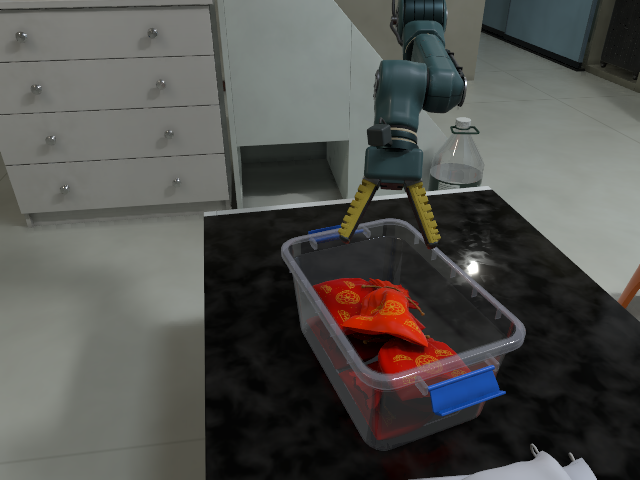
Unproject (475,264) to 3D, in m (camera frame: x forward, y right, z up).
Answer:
(1.020, 0.305, -0.048)

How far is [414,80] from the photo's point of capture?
721 mm

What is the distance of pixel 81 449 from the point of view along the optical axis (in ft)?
3.778

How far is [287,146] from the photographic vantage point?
2534 mm

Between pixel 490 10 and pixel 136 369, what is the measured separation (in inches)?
218.22

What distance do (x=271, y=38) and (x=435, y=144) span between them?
2.440ft

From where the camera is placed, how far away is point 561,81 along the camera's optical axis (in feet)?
12.695

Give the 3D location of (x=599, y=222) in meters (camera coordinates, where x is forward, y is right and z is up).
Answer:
(2.023, 1.087, 0.068)

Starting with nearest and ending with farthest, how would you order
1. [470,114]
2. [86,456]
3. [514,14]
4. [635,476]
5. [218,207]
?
[635,476], [86,456], [218,207], [470,114], [514,14]

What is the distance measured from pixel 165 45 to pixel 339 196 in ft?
2.970

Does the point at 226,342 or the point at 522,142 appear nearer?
the point at 226,342

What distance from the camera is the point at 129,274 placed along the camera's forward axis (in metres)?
1.734

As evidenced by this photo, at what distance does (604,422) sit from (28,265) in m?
1.765

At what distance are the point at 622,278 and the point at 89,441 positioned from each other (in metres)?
1.631

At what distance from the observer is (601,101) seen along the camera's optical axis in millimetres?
3422

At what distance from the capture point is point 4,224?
2033mm

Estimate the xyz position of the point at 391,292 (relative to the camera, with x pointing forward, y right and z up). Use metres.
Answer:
(0.761, 0.105, -0.077)

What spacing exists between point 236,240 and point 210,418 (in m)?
0.468

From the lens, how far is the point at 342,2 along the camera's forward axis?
350.3 cm

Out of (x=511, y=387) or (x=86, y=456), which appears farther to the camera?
(x=86, y=456)

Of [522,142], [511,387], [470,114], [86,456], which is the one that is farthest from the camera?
[470,114]

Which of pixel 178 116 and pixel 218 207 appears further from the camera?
pixel 218 207

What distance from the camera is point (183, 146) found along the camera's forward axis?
6.269 feet
